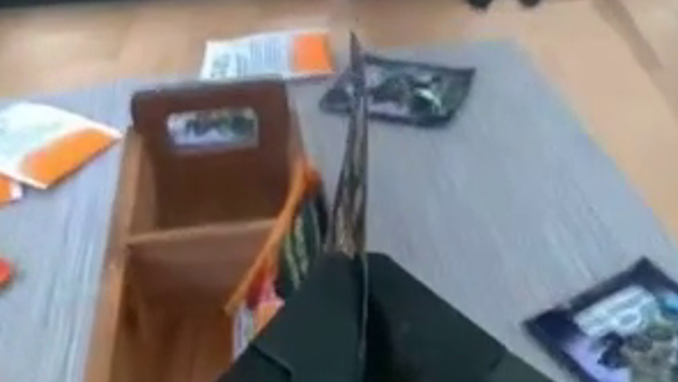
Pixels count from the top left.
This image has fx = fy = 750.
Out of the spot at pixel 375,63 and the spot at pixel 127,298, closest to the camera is the spot at pixel 127,298.
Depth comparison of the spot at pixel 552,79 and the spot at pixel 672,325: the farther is the spot at pixel 552,79.
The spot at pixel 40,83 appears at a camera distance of 0.48m.
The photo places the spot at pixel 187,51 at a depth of 0.50m.
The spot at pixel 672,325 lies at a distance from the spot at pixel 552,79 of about 0.20m.
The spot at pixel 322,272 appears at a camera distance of 0.10m.
